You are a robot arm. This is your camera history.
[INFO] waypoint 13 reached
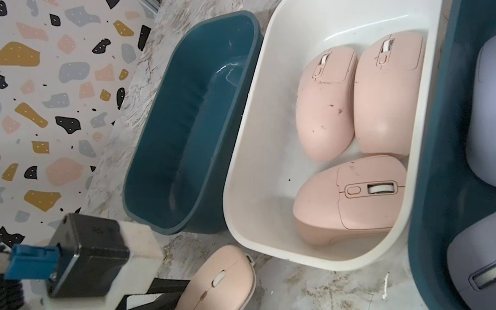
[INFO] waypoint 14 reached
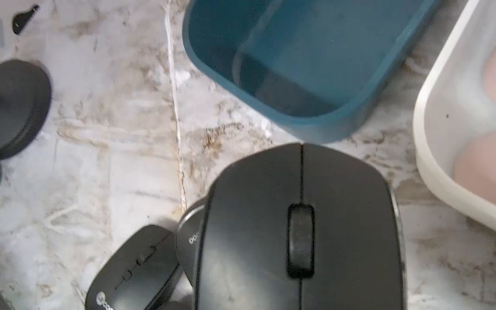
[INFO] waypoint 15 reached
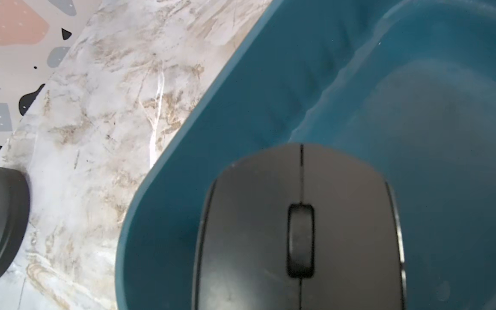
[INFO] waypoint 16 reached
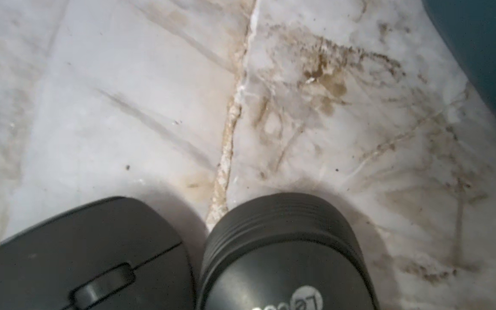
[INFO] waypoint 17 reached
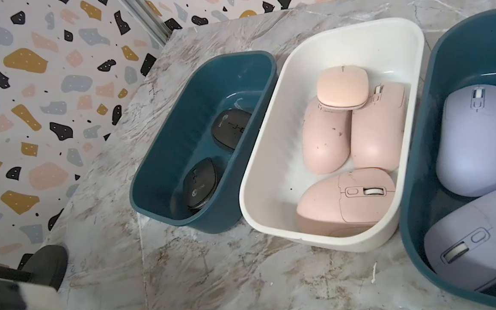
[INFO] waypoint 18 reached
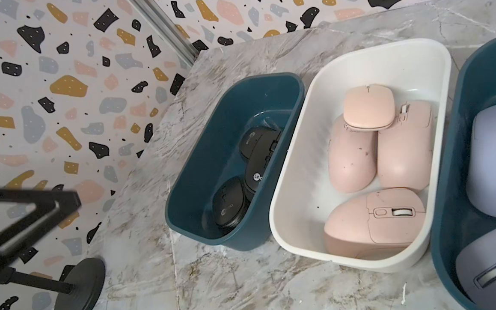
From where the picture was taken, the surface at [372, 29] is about 45.2 centimetres away.
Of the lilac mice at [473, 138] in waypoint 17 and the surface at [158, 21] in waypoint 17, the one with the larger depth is the surface at [158, 21] in waypoint 17.
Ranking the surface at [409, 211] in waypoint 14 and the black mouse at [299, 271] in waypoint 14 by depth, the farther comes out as the surface at [409, 211] in waypoint 14.
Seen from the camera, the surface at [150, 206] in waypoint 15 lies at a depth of 14.8 centimetres.
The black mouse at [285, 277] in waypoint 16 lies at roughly 7.7 centimetres from the camera.
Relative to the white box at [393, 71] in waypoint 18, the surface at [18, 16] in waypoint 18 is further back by 30.0 centimetres.
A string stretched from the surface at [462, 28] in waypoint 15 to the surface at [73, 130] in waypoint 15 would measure 34.2 centimetres.
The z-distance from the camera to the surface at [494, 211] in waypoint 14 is 12.6 centimetres.
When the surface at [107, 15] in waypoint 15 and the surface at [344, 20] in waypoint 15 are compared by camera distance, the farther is the surface at [107, 15] in waypoint 15.
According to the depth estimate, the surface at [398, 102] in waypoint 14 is 22.6 centimetres from the camera.
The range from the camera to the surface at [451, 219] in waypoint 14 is 18.4 centimetres.
